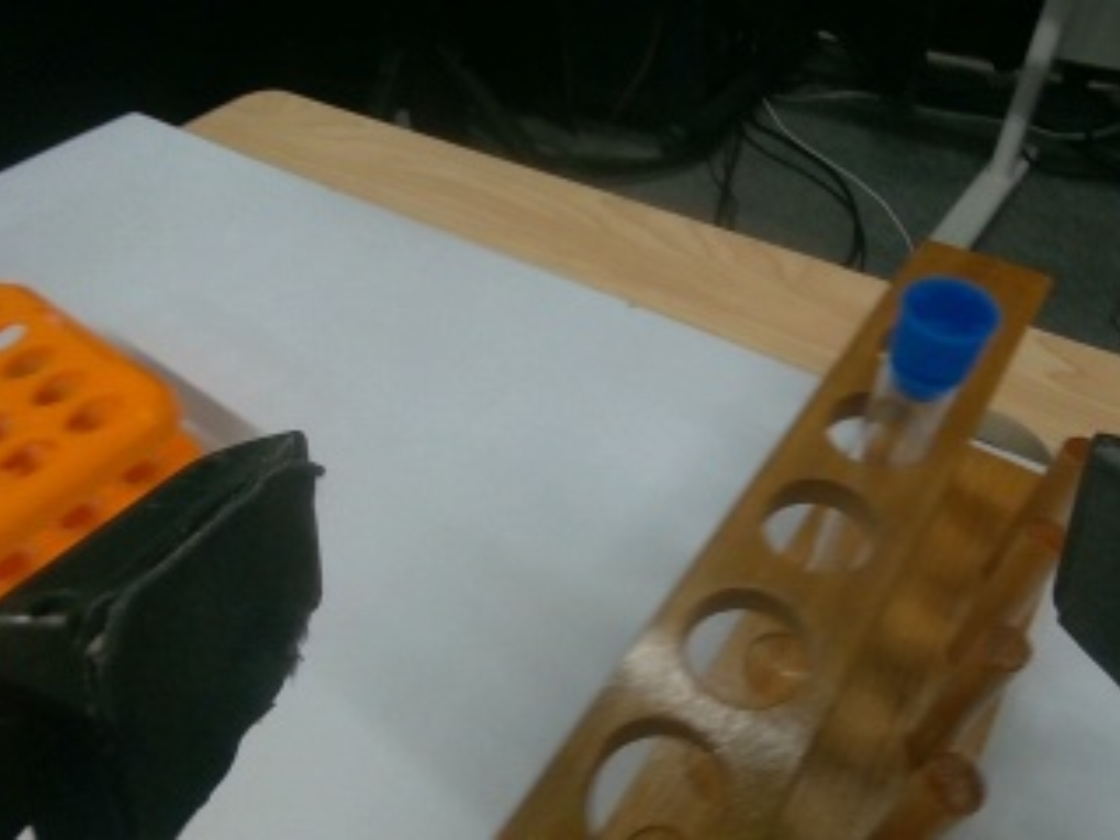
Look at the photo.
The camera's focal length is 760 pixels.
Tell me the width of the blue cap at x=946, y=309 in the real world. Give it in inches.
0.5 inches
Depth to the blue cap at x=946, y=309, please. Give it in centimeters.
13.4 centimeters
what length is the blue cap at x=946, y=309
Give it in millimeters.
22 millimeters
